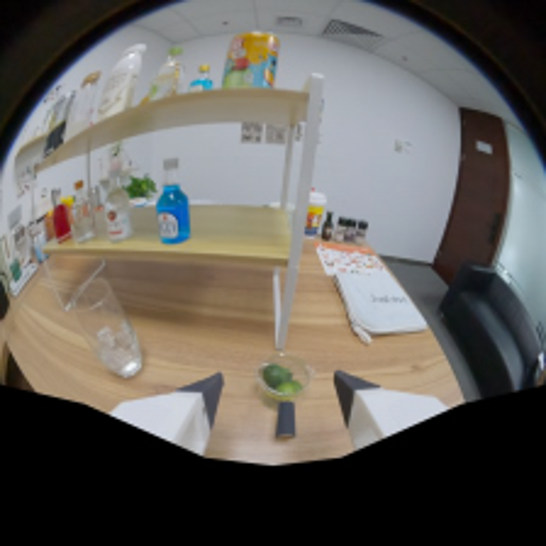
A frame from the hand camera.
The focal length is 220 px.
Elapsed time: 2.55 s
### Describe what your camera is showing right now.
My two gripper jaws reach over a wooden table holding a two-tier shelf of bottles, a tall glass and a small clear bowl of green fruit, with a dark sofa and a door beyond.

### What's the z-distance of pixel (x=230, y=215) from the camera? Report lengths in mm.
The camera is 331 millimetres from pixel (x=230, y=215).

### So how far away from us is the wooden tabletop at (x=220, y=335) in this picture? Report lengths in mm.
325 millimetres.

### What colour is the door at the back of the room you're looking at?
Dark reddish brown

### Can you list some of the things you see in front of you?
Shelf, bottles, glass, bowl of green fruit, table, sofa

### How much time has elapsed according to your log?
The elapsed time is 2.55 s.

